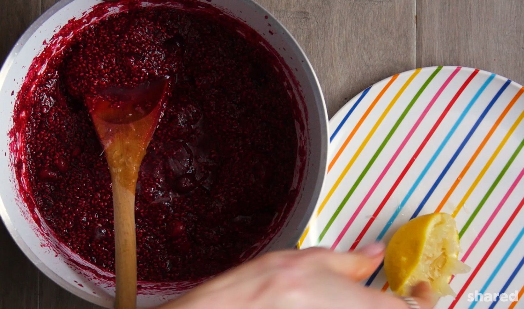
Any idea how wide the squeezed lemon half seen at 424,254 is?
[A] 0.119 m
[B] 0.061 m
[B]
